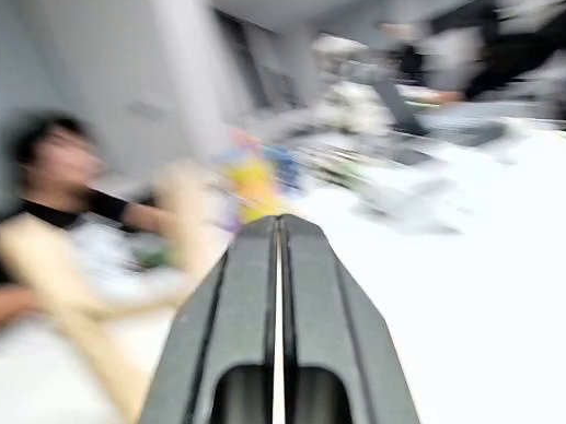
> How far are the spot at (544,284) and the spot at (199,289) from each other, in centimeters?
38.4
> For this photo, is the spot at (517,265) or the spot at (523,326) closer to the camera?
spot at (523,326)
> Between the spot at (311,255) and the spot at (517,265), how far is it, in centimeters?
39.1
> Any idea how far the spot at (523,326) is from the spot at (290,275), in centimeters?
32.2
> Quick one: depth of the spot at (290,275), in centimeters?
6.7
> Looking from the camera, how much further away is the spot at (544,284) than the spot at (199,289), in centimeters?
26.8
> Depth check: is the spot at (311,255) in front of the spot at (326,176) from the camera's point of view? Yes or no?
Yes
